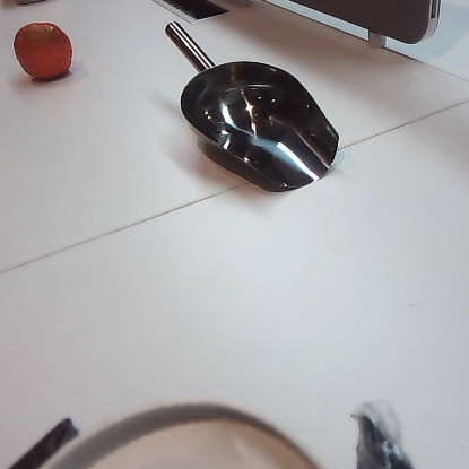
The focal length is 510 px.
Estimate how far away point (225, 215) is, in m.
0.429
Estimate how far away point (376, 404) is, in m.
0.278
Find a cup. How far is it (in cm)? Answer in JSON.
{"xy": [184, 457], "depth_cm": 26.3}
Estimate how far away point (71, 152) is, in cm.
53.4
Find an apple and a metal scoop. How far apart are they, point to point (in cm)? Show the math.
Apple: at (43, 50), depth ≈ 65.2 cm
Metal scoop: at (262, 124), depth ≈ 49.9 cm
Difference across the image ≈ 30.4 cm
Depth difference = 65.2 − 49.9 = 15.3 cm
Total distance = √(difference across the image² + depth difference²) = √(30.4² + 15.3²) = 34.0 cm
